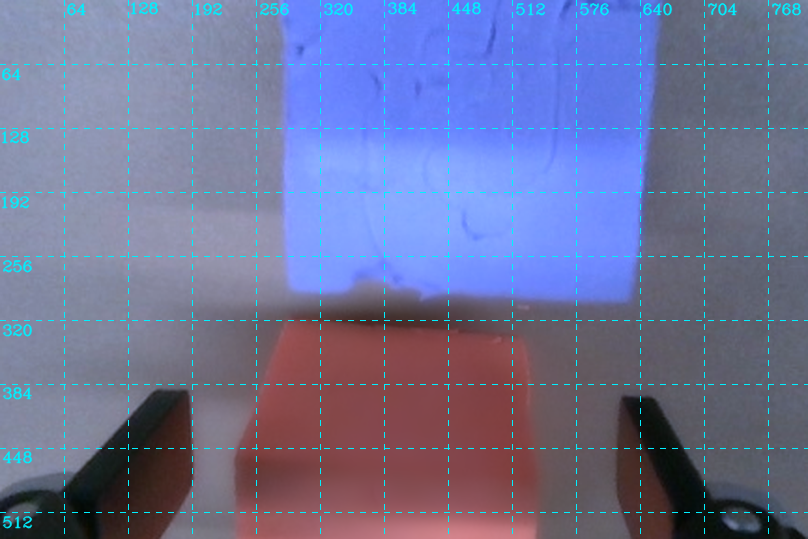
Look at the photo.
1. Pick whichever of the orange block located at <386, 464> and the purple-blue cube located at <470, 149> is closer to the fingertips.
orange block
